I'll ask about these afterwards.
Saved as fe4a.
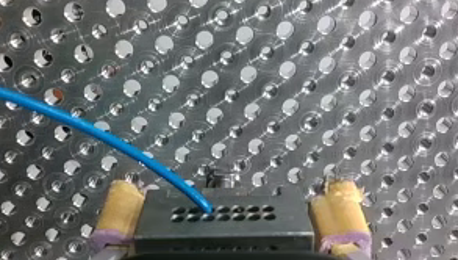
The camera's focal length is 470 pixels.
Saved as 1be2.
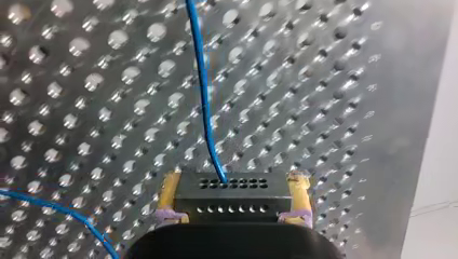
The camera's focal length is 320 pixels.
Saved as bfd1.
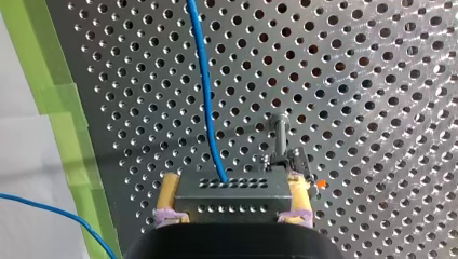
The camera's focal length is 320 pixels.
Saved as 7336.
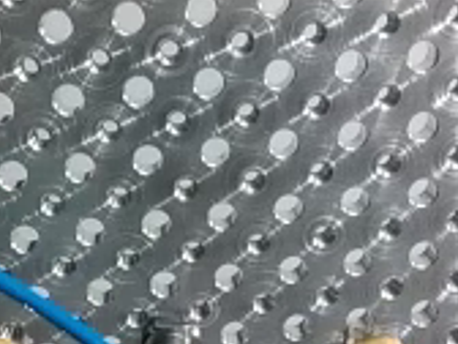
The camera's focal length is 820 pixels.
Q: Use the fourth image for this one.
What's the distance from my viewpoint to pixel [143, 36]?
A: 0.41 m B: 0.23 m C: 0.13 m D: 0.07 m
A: B
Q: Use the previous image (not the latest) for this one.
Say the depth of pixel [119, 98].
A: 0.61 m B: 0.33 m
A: B
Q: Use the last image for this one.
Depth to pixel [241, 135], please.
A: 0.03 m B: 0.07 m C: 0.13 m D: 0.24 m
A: D
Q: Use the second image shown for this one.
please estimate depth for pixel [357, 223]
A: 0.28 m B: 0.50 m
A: A
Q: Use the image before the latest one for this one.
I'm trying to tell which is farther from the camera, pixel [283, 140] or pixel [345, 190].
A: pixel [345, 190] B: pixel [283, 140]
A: A
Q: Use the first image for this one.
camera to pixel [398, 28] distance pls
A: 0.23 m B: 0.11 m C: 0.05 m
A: A
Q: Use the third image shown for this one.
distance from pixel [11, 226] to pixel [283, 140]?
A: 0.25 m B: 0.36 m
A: B
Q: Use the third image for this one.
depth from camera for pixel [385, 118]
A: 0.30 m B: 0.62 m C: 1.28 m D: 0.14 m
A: A
